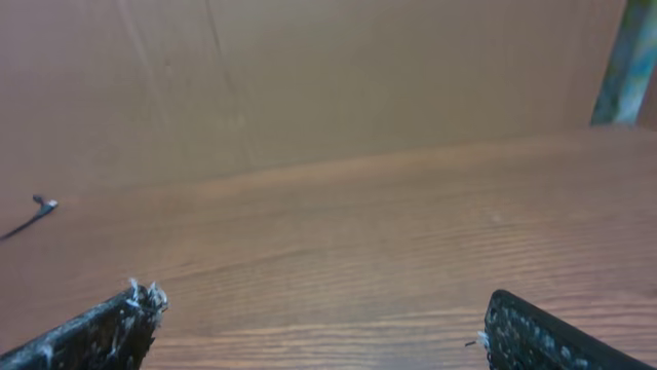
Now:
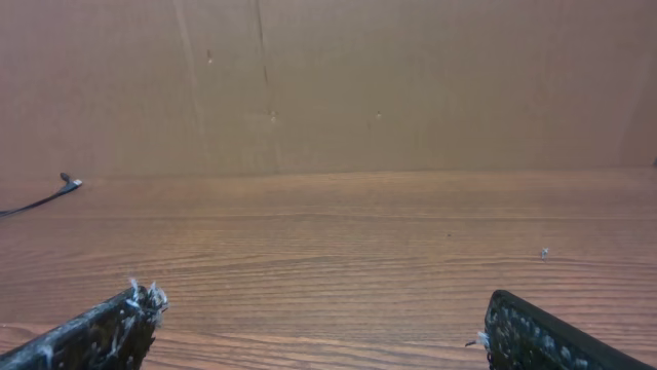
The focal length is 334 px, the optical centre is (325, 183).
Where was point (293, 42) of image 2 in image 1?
[249, 44]
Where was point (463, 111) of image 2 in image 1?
[418, 94]
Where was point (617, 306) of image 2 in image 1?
[551, 262]
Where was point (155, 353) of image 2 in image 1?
[163, 358]
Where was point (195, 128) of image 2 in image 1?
[164, 137]
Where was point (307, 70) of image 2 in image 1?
[267, 70]
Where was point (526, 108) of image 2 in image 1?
[475, 85]
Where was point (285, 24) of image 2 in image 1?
[239, 27]
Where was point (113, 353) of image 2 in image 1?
on the gripper
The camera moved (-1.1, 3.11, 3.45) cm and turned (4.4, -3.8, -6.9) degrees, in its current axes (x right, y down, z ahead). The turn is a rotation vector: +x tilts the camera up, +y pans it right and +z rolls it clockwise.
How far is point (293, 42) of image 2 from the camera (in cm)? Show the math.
In image 1: (249, 44)
Lens distortion: small
Without the rotation = (249, 44) rotated by (-4.4, 3.8, 6.9) degrees = (289, 68)
Shift in y = 68 - 42 = 26 px
Pixels from centre = 68 - 183 = -115 px
Depth = (focal length * move down - pixels from centre * move ahead) / shift = (334 * 3.11 - (-115) * 3.45) / 26 = (1038.74 - (-396.75)) / 26 = 1435.49 / 26 = 55.2 cm
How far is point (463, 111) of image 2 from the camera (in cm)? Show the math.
In image 1: (418, 94)
Lens distortion: small
Without the rotation = (418, 94) rotated by (-4.4, 3.8, 6.9) degrees = (449, 132)
Shift in y = 132 - 111 = 21 px
Pixels from centre = 132 - 183 = -51 px
Depth = (focal length * move down - pixels from centre * move ahead) / shift = (334 * 3.11 - (-51) * 3.45) / 21 = (1038.74 - (-175.95)) / 21 = 1214.69 / 21 = 57.8 cm
